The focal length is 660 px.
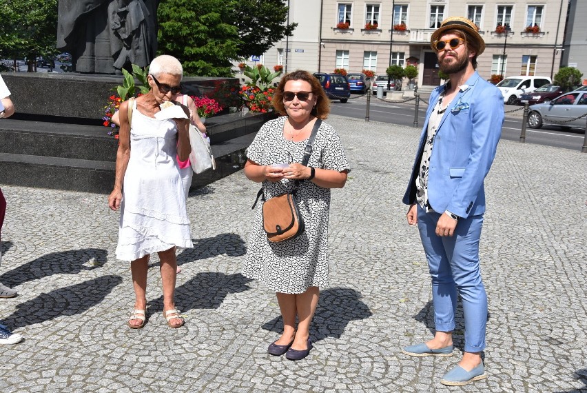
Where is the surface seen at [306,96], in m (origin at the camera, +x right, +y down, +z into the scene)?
(0.07, -0.56, 3.65)

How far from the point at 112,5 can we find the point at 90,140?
312cm

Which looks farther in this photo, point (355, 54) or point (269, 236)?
point (355, 54)

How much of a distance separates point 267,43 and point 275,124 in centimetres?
3157

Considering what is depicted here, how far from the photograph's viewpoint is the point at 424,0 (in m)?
54.2

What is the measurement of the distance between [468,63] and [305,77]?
891 mm

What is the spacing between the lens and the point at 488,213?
26.9 feet

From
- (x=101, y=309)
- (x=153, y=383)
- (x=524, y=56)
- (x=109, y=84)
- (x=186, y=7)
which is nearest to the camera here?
(x=153, y=383)

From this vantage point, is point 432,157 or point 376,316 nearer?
point 432,157

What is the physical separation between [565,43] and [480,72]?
733 cm

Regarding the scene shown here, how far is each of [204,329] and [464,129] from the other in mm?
2091

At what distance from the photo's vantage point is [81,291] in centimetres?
489

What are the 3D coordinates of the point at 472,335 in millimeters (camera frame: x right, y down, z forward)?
(1000, 773, 3650)

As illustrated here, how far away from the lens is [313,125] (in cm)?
375

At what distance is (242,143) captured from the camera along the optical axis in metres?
10.9

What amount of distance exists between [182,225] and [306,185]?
3.20 ft

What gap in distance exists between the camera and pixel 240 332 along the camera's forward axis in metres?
4.25

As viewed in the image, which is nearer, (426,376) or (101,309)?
(426,376)

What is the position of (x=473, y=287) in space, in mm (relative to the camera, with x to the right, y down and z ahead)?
(997, 505, 3625)

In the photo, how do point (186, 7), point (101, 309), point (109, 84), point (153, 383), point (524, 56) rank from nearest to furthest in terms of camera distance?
1. point (153, 383)
2. point (101, 309)
3. point (109, 84)
4. point (186, 7)
5. point (524, 56)

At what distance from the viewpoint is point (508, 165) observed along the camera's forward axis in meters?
12.5

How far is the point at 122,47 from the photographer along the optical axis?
430 inches

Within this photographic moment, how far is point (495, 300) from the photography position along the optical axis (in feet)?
16.5
